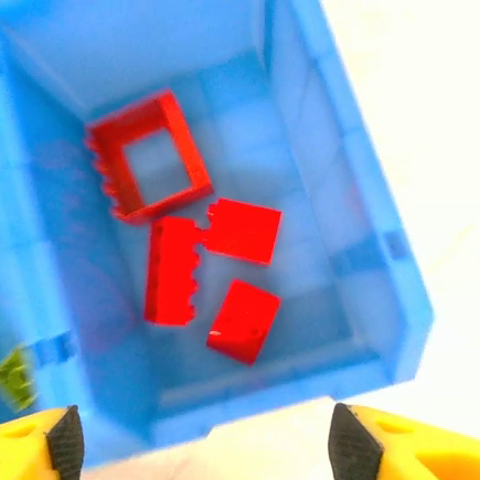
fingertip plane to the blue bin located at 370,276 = 0.108 meters
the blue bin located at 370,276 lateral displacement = right: 0.077 meters
